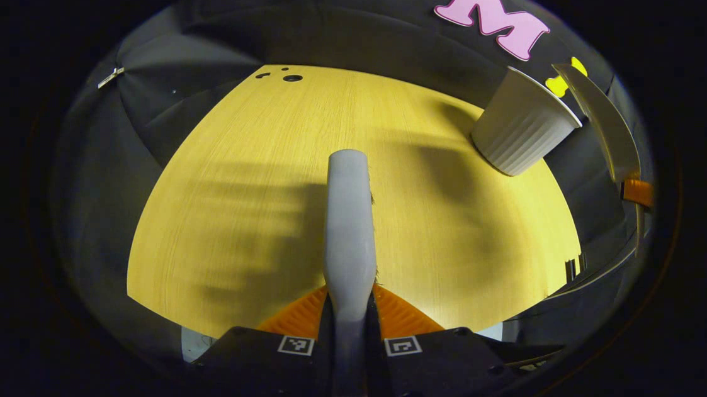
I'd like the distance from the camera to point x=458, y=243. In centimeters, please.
Maybe 26.4cm.

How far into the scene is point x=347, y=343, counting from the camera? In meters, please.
Around 0.091m.

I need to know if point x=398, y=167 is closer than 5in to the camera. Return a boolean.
false

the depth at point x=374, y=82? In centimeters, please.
It's roughly 50.3cm from the lens.

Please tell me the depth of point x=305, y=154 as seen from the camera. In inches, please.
It's 12.0in away.

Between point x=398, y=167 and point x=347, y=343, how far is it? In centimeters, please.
Close to 29.3cm.

